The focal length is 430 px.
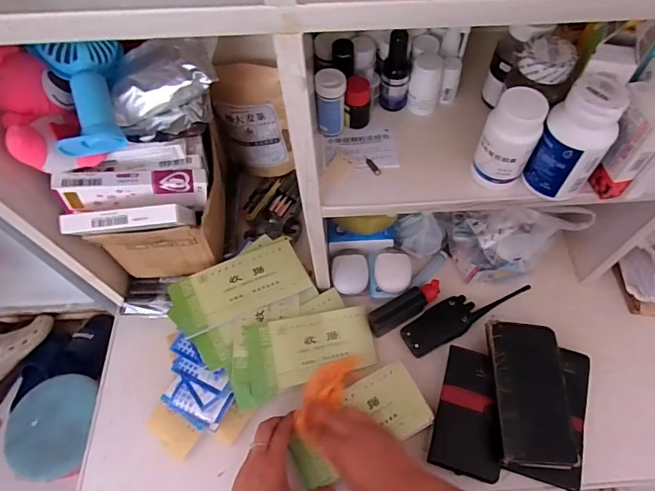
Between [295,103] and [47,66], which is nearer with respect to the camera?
[295,103]

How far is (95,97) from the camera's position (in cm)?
44.6

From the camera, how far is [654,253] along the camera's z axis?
55.7cm

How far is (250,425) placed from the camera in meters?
0.57

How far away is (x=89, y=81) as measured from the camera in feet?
1.44

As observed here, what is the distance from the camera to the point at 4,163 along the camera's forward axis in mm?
441

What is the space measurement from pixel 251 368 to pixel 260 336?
1.64 inches

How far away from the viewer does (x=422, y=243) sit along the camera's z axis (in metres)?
0.66

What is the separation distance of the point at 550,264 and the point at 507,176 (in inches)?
14.28

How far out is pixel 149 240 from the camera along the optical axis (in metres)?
0.54

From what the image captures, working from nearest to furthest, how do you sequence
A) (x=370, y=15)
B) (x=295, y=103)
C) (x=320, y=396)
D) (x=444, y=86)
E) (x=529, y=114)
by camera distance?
(x=370, y=15)
(x=295, y=103)
(x=529, y=114)
(x=444, y=86)
(x=320, y=396)

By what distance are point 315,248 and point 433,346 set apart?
0.741 feet

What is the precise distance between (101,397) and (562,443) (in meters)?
0.60

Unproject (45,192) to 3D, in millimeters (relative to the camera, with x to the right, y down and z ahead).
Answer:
(-300, -57, 482)

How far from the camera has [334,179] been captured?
1.552 feet

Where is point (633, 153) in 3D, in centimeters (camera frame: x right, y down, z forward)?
(28.2, -8.5, 37.5)

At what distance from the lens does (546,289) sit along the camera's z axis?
0.72 metres

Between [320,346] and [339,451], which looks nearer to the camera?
[339,451]

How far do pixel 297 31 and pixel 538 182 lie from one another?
28.9 cm

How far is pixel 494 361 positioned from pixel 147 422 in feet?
1.53

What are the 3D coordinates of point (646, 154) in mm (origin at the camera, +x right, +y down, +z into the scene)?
(294, -83, 373)

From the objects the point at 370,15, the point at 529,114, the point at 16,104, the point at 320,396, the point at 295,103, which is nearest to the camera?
the point at 370,15

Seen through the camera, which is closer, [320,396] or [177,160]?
[177,160]
